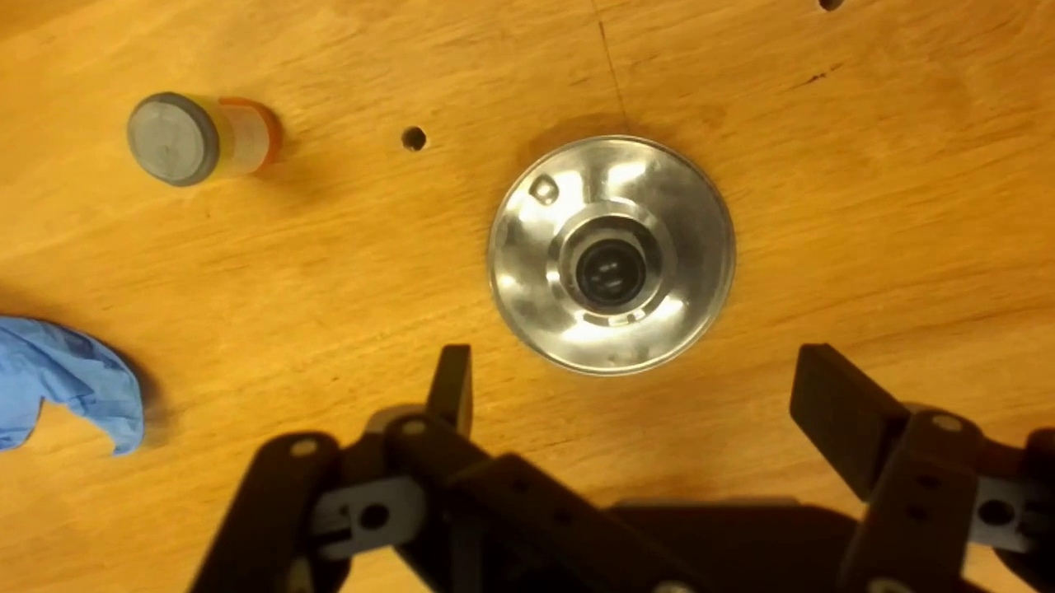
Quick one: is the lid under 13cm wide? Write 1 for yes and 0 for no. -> 1
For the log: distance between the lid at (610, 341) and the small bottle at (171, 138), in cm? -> Roughly 16.6cm
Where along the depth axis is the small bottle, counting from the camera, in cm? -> Roughly 18.8cm
